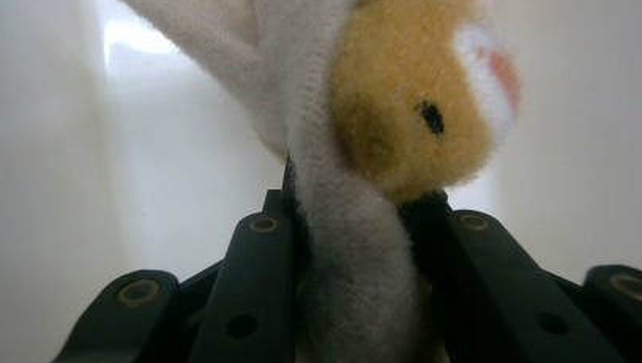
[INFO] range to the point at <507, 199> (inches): 7.3
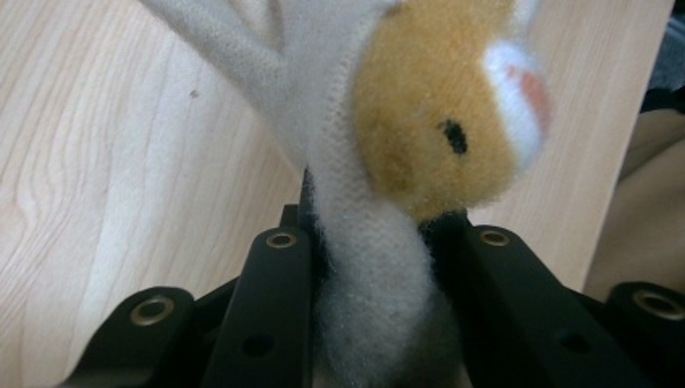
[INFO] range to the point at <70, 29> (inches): 6.7
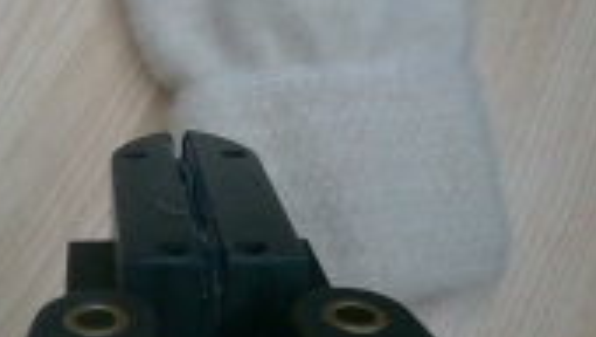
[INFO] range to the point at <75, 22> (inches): 7.0
